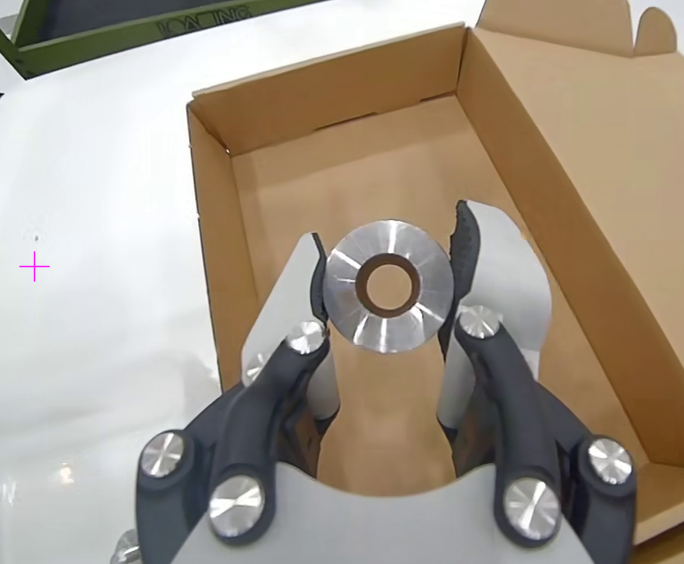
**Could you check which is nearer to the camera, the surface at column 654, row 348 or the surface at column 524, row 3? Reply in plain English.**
The surface at column 654, row 348.

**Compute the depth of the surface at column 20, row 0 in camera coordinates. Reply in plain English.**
It's roughly 1505 mm from the lens.

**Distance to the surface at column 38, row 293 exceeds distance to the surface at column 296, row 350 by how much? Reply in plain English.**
Around 239 mm deeper.

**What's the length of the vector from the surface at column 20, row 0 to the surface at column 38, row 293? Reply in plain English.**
1911 mm or so.

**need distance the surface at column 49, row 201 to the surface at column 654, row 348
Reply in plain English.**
Approximately 455 mm.

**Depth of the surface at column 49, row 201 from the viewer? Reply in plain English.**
Around 357 mm.

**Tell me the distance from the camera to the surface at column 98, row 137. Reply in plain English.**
Approximately 373 mm.

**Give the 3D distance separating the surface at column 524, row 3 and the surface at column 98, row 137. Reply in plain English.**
The distance is about 385 mm.

